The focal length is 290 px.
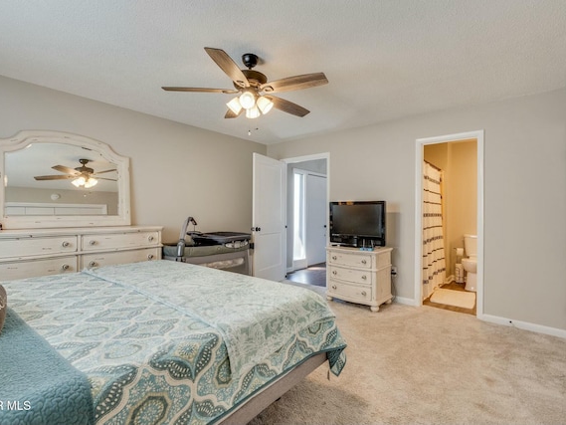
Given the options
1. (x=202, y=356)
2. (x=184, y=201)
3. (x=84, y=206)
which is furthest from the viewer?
(x=184, y=201)

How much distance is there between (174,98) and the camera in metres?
3.20

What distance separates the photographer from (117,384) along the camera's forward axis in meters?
0.88

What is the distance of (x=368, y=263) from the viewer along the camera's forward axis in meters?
3.42

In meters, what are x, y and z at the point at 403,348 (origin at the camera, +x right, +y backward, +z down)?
(1.04, -2.48, 1.17)

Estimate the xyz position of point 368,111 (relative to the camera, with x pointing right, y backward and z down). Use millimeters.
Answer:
(1028, -3471, -1203)

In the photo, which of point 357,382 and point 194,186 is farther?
point 194,186

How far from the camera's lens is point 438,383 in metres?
1.97

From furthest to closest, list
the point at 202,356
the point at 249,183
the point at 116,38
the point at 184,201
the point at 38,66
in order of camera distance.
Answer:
the point at 249,183 > the point at 184,201 > the point at 38,66 > the point at 116,38 > the point at 202,356

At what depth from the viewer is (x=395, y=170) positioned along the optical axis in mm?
3736

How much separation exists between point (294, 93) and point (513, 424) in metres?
3.01

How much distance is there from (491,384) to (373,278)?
5.03 feet

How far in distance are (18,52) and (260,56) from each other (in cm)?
185

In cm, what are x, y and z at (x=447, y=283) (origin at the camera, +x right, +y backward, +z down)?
(273, -476, 117)

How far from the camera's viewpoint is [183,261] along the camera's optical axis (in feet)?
11.3

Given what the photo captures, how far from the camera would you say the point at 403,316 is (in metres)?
3.25

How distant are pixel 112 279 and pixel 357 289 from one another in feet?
8.44

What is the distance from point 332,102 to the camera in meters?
3.20

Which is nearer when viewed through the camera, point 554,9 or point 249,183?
point 554,9

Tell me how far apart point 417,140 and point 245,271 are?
9.28 feet

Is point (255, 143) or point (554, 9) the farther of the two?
point (255, 143)

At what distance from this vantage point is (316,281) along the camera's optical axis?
16.6 feet

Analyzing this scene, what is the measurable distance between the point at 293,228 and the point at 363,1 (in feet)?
15.6
